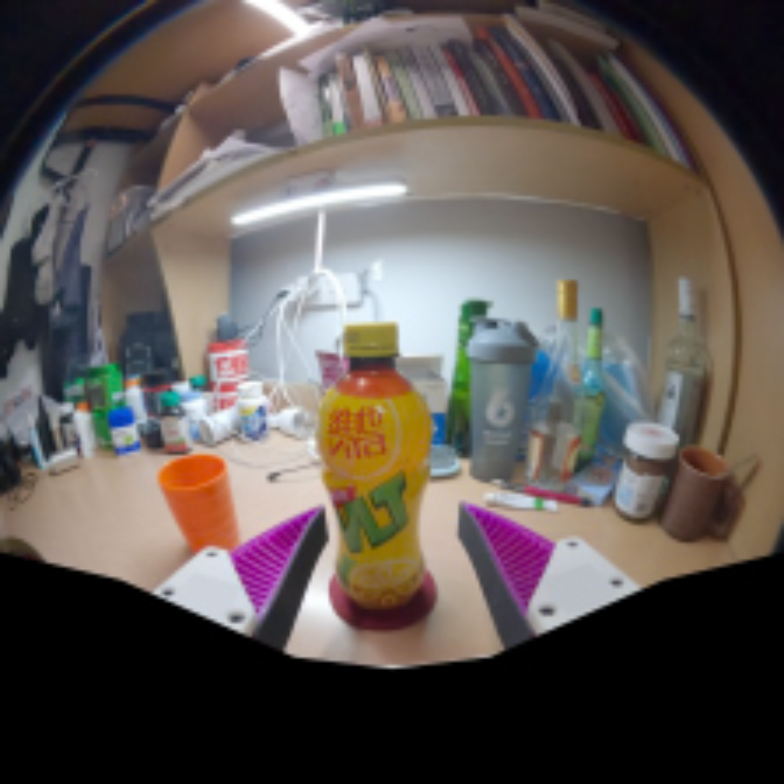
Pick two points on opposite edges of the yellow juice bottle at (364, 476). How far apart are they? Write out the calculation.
True span ≈ 5.6 cm
Opposite edges: (324, 478), (429, 474)
Span in pixels = √((429 − 324)² + (478 − 474)²) = 105 px
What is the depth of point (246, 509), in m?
0.33
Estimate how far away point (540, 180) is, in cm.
34.7
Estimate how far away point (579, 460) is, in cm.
39.1
